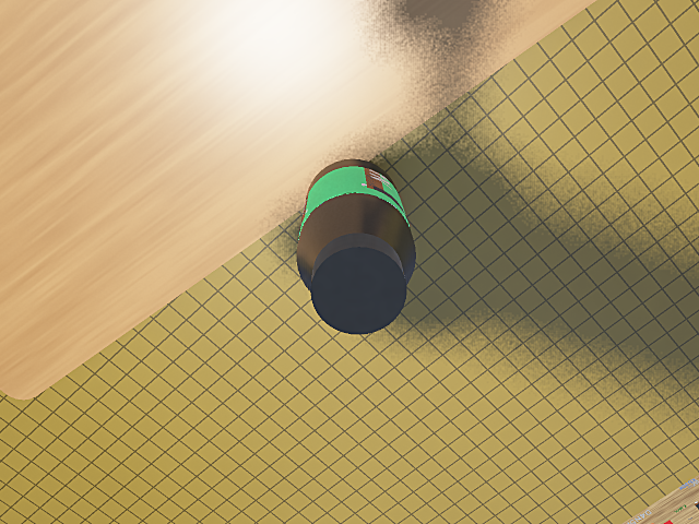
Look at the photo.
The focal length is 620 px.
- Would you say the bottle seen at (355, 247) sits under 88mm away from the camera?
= No.
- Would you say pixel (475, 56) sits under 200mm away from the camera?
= No.
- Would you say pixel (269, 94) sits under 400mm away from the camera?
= Yes.
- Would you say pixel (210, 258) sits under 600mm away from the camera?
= Yes.
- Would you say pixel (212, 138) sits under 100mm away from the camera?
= No.
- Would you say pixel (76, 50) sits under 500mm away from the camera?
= Yes.
